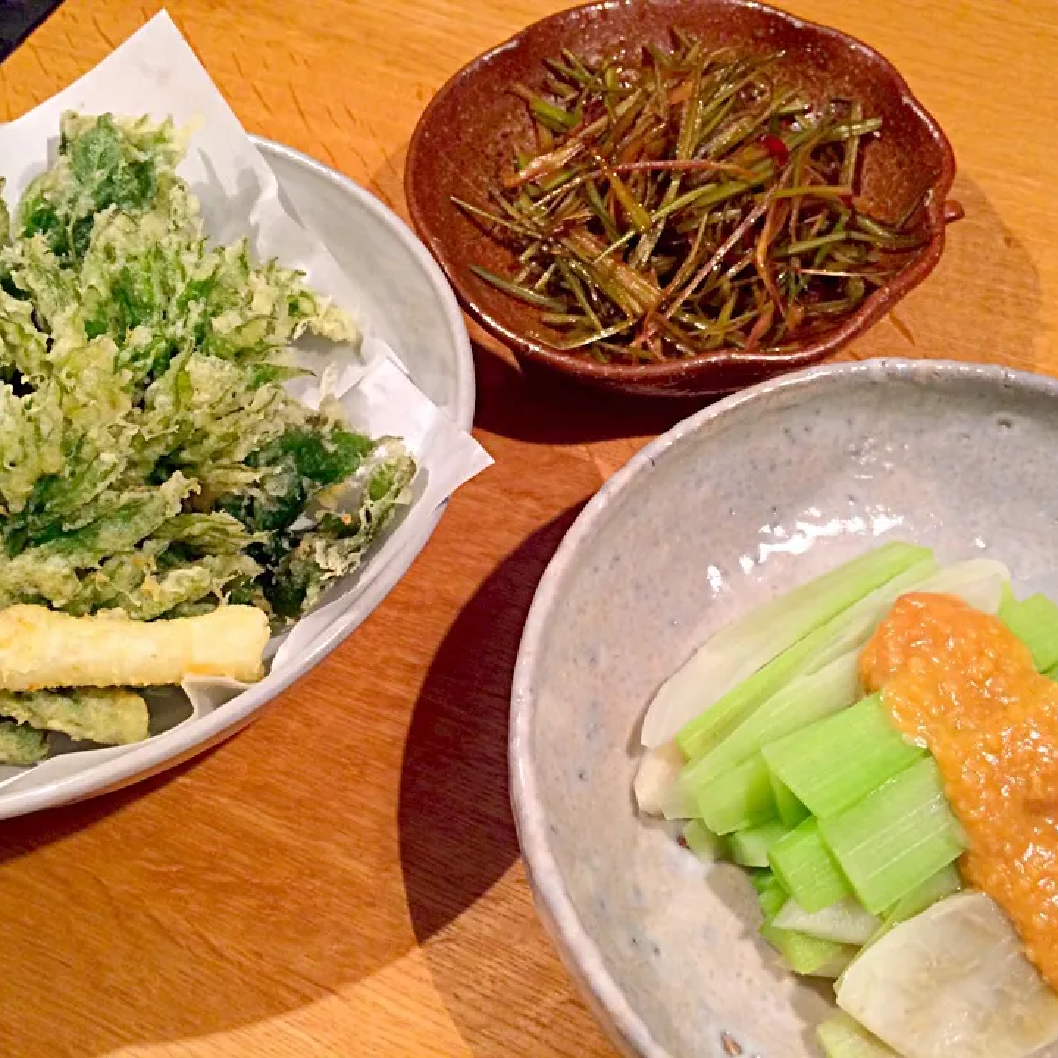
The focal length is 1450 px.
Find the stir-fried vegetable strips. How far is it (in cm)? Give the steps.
Position in the image: (688, 207)
Edges: (459, 199), (913, 221)
Span in the image = √((913 - 459)² + (221 - 199)²) = 455 px
Actual span ≈ 10.5 cm
Depth = focal length · actual span / span in the image = 1450 · 10.5 / 455 = 33.5 cm
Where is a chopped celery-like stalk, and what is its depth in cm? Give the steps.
Position in the image: (801, 654)
Edges: (681, 748), (930, 557)
Span in the image = √((930 - 681)² + (748 - 557)²) = 314 px
Actual span ≈ 5.8 cm
Depth = focal length · actual span / span in the image = 1450 · 5.8 / 314 = 26.8 cm
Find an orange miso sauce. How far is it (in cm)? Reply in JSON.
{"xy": [1042, 805], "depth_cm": 24.2}
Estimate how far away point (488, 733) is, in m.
0.280
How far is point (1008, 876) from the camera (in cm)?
23.7
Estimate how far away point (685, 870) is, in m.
0.258
